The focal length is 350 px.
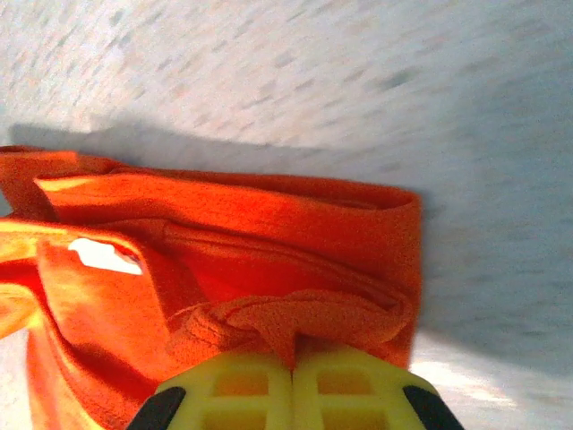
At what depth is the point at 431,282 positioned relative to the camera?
0.091 meters

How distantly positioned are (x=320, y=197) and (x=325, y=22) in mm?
46

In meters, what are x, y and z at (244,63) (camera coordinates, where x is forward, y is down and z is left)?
(0.105, -0.047, 0.013)

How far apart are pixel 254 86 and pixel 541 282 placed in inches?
3.57

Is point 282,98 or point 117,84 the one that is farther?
point 117,84

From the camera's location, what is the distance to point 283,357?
0.074m

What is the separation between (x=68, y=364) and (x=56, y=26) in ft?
0.472

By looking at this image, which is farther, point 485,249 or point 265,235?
point 265,235

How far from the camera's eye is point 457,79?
0.078 metres

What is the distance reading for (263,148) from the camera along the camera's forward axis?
0.109m

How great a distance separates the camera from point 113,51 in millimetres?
134

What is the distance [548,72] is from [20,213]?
21.1 cm

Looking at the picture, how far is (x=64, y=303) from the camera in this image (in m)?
0.147

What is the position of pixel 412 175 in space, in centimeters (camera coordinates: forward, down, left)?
(8.8, -1.1, -3.1)

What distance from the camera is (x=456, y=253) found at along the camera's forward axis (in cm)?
8.7

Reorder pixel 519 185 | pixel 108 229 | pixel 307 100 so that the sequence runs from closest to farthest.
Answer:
pixel 519 185
pixel 307 100
pixel 108 229

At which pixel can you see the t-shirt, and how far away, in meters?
(295, 317), 0.084 meters

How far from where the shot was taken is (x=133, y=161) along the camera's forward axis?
0.142 meters

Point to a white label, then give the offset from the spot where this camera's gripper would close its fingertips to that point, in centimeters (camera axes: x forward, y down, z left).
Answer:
(105, 255), offset (3.7, -2.1, 7.0)
